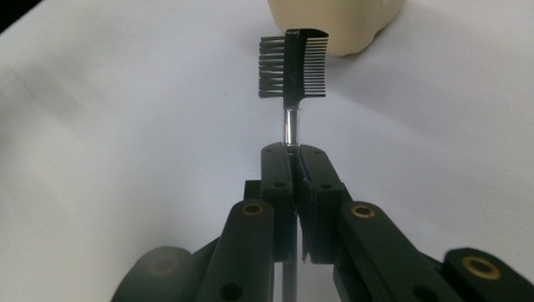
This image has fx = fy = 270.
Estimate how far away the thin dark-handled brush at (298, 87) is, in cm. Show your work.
Actual span ≈ 2.1 cm
Edge pixels: (260, 86), (324, 88)
Span in pixels = √((324 - 260)² + (88 - 86)²) = 64 px
Depth = focal length × actual span / span in pixels = 270 × 2.1 / 64 = 8.9 cm
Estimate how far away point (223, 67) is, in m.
0.235
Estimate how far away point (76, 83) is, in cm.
28.6
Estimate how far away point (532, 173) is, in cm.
14.1
